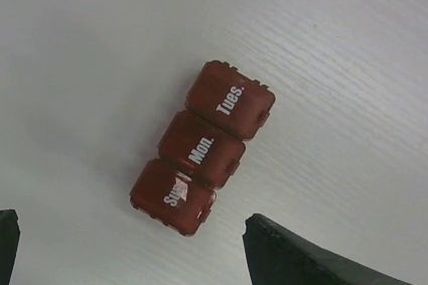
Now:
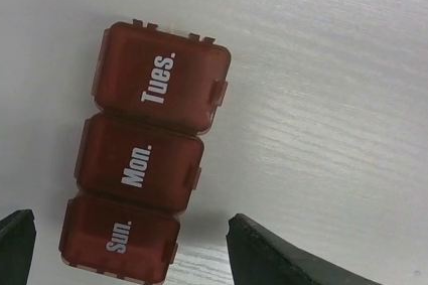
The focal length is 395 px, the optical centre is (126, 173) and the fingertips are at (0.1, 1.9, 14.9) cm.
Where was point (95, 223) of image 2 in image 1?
[161, 180]
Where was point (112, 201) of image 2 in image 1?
[177, 169]
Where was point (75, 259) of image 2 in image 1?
[138, 203]
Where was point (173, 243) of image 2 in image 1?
[208, 209]
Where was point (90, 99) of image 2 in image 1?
[183, 100]
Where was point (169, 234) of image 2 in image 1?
[207, 201]
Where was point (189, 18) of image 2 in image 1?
[258, 71]
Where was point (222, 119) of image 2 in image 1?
[261, 134]
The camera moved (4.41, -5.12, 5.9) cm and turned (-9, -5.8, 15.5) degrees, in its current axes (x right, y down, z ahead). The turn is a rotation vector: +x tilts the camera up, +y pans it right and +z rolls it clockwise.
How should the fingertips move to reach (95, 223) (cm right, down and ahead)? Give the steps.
In image 1: (161, 180)
Lens distortion: small
Without the rotation = (161, 180) rotated by (9, 5.8, -15.5) degrees = (194, 103)
Disparity in y = 103 - 223 = -120 px
Pixels from centre = 103 - 173 = -70 px
Depth = (focal length * move down - pixels from centre * move ahead) / disparity = (395 * (-5.12) - (-70) * 5.9) / (-120) = (-2022.4 - (-413)) / (-120) = -1609.4 / (-120) = 13.4 cm
Right of the camera = (x - centre x) * depth / focal length = (95 - 126) * 13.4 / 395 = -1.1 cm
Down from the camera = (y - centre y) * depth / focal length = (223 - 173) * 13.4 / 395 = 1.7 cm
Offset = (right, down, depth) - fingertips = (-1.1, 1.7, 13.4) - (0.1, 1.9, 14.9) = (-1.2, -0.2, -1.5) cm
Between the fingers? maybe
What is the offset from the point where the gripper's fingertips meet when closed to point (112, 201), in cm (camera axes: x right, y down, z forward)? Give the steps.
In image 1: (177, 169)
Lens distortion: small
Without the rotation = (177, 169) rotated by (9, 5.8, -15.5) degrees = (208, 87)
Disparity in y = 87 - 201 = -114 px
Pixels from centre = 87 - 173 = -86 px
Depth = (focal length * move down - pixels from centre * move ahead) / disparity = (395 * (-5.12) - (-86) * 5.9) / (-114) = (-2022.4 - (-507.4)) / (-114) = -1515 / (-114) = 13.3 cm
Right of the camera = (x - centre x) * depth / focal length = (112 - 126) * 13.3 / 395 = -0.5 cm
Down from the camera = (y - centre y) * depth / focal length = (201 - 173) * 13.3 / 395 = 0.9 cm
Offset = (right, down, depth) - fingertips = (-0.5, 0.9, 13.3) - (0.1, 1.9, 14.9) = (-0.6, -1.0, -1.6) cm
Between the fingers? no
